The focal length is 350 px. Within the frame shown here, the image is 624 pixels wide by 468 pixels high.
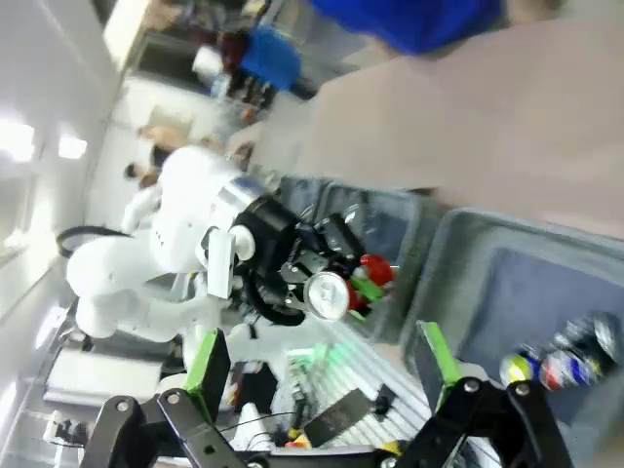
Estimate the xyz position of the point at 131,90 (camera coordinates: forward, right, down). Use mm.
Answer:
(4691, -2850, -2365)

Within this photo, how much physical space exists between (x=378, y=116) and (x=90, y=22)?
3816 mm

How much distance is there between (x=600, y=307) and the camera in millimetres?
278

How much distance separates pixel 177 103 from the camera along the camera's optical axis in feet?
16.47

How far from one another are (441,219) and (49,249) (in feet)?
14.10

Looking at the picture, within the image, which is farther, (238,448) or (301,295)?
(238,448)

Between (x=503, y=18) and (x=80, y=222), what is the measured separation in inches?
214.33

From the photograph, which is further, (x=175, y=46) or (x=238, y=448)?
(x=175, y=46)

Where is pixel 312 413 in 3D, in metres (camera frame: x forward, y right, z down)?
(0.973, 0.000, 0.519)

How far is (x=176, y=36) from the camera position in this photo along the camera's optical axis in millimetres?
4780

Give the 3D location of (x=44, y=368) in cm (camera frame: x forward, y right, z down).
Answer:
(287.9, -293.0, 139.0)

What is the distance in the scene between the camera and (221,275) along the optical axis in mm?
347

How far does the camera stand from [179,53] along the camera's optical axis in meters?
4.86

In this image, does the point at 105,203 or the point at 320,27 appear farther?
the point at 105,203

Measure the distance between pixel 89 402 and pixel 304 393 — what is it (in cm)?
302.2

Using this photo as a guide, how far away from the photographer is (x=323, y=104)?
40.97 inches

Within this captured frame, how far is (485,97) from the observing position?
0.48 meters

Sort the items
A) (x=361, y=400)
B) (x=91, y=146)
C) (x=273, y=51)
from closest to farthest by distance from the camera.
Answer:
(x=361, y=400)
(x=273, y=51)
(x=91, y=146)

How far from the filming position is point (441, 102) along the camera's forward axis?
0.57 metres

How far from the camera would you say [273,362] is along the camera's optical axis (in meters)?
1.02

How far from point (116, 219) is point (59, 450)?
3633mm

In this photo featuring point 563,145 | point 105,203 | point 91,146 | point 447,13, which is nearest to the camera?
point 563,145

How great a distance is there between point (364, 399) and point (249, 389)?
173.6cm
